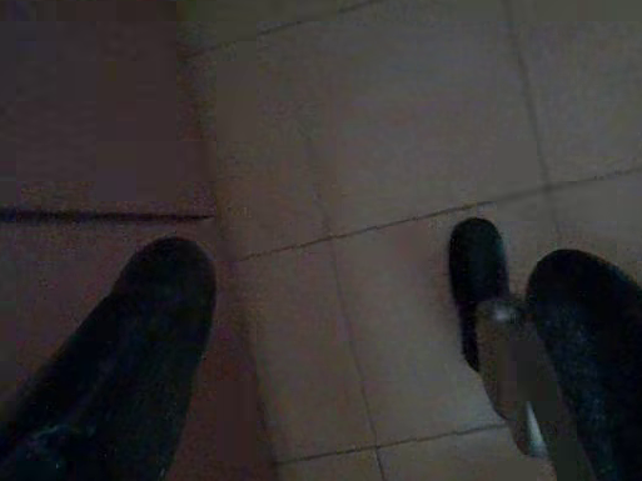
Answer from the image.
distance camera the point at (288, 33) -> ~65.6 cm
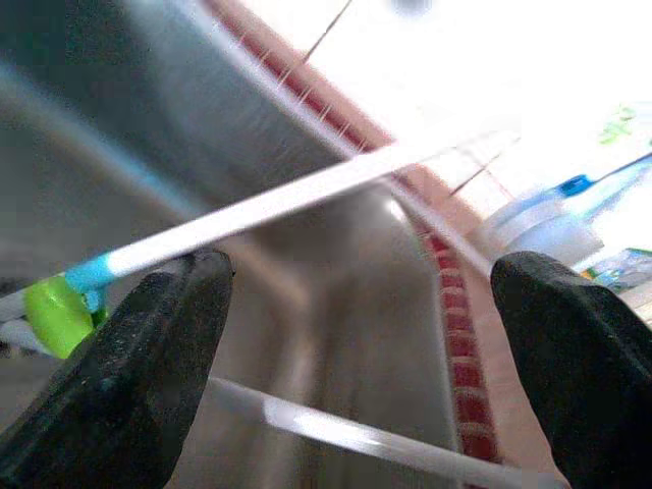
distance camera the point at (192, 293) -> ~7.6 cm
